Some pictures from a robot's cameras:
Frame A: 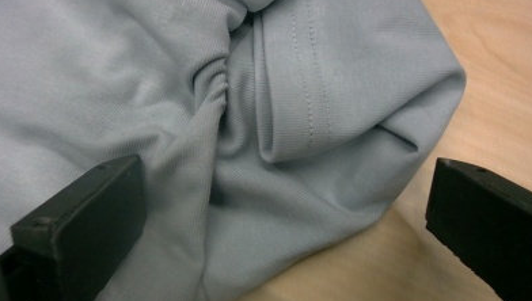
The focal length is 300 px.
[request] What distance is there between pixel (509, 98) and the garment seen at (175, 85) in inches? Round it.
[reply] Around 5 inches
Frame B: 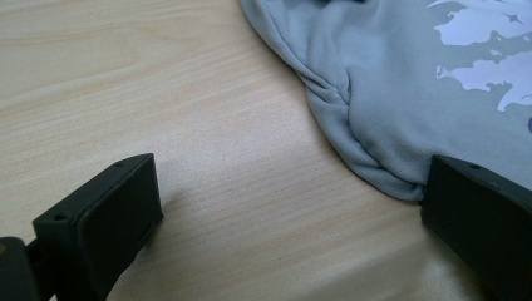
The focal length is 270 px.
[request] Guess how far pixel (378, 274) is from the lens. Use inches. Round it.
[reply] Around 3 inches
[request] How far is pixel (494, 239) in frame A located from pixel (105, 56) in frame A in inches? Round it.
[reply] Around 5 inches
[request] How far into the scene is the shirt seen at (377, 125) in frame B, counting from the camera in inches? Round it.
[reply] Around 4 inches
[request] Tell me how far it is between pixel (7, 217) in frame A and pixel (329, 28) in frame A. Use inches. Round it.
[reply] Around 4 inches
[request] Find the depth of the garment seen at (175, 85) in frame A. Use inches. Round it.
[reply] Around 4 inches
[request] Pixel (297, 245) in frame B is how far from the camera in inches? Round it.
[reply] Around 4 inches
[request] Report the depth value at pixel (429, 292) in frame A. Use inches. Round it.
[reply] Around 4 inches
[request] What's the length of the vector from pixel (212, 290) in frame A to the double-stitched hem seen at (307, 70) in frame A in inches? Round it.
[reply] Around 3 inches
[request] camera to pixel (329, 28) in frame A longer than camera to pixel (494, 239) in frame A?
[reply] Yep
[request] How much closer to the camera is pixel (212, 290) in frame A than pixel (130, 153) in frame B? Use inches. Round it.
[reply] 1 inch
